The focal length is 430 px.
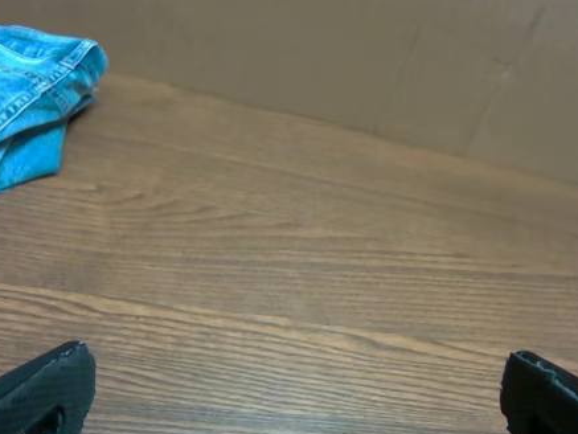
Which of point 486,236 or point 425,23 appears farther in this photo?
point 425,23

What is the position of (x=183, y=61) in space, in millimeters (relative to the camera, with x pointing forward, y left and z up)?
(562, 137, 203)

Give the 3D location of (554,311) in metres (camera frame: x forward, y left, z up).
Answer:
(0.411, -0.262, -0.093)

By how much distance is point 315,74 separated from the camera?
580mm

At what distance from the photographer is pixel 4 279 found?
280 millimetres

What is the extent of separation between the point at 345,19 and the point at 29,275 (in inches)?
17.84

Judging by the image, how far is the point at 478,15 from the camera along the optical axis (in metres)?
0.541

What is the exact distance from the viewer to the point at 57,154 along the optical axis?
15.02 inches

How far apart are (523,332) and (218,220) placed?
0.288 metres

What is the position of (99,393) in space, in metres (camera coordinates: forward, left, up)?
(0.239, 0.104, -0.097)

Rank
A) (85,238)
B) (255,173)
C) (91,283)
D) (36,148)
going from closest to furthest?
(91,283) → (85,238) → (36,148) → (255,173)

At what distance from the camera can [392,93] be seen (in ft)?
1.971

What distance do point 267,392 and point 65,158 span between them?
282mm

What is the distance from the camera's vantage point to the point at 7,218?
320 mm

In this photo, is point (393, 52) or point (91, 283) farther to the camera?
point (393, 52)

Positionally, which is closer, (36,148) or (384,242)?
(36,148)

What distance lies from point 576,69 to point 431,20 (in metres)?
0.232

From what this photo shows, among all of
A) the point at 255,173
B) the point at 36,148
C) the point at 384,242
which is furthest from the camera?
the point at 255,173

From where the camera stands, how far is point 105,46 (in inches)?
21.52

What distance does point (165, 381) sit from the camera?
25.5 centimetres

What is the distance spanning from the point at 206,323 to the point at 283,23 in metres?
0.402

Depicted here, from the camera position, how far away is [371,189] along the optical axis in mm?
503

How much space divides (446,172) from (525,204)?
0.393 feet
